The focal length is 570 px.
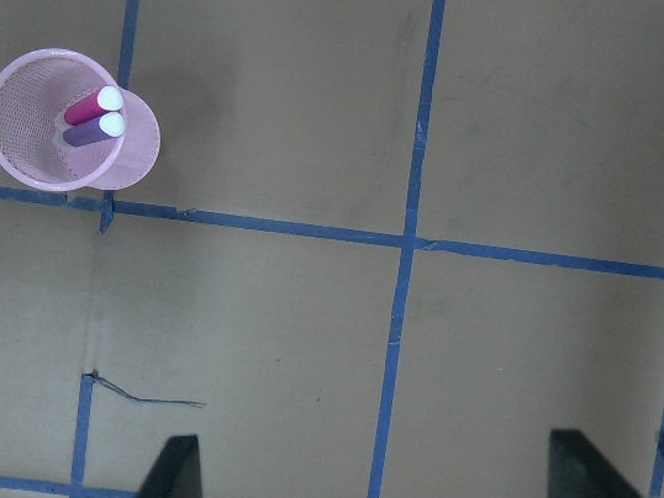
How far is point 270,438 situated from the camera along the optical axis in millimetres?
480

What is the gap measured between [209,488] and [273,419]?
0.261ft

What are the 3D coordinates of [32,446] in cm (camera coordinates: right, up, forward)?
(-24.8, -16.4, 47.6)

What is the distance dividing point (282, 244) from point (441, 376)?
6.77 inches

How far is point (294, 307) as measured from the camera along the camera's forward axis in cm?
47.4

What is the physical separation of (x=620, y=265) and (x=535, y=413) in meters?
0.142

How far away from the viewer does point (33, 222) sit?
464mm

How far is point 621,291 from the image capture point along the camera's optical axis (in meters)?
0.480

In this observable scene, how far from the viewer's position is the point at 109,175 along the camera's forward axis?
39.5 cm

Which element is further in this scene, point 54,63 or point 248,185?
point 248,185

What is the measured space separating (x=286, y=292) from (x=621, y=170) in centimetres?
29.3

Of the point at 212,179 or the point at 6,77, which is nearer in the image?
the point at 6,77

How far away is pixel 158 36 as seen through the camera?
456 mm

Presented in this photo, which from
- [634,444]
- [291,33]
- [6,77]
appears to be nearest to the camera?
[6,77]

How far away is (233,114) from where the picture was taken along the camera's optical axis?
46.2 cm

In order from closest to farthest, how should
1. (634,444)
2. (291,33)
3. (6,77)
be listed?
(6,77) < (291,33) < (634,444)

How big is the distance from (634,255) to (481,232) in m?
0.130

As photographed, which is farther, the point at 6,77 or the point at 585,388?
the point at 585,388

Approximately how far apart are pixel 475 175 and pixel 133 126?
0.267 metres

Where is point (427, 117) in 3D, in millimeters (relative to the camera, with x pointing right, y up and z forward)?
(78, 107, 466)

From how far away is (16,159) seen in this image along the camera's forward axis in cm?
37.7

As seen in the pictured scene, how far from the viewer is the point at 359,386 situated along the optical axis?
1.573 ft

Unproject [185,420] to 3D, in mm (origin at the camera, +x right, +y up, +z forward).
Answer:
(-121, -143, 478)
